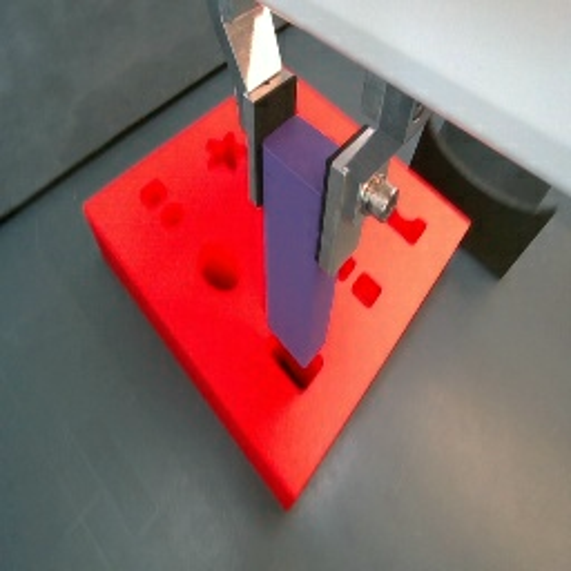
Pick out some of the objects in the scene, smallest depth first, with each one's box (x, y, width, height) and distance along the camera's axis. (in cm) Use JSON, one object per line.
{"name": "red shape sorter board", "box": [85, 83, 383, 426], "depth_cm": 27.0}
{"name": "black plastic part", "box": [410, 123, 145, 154], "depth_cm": 31.1}

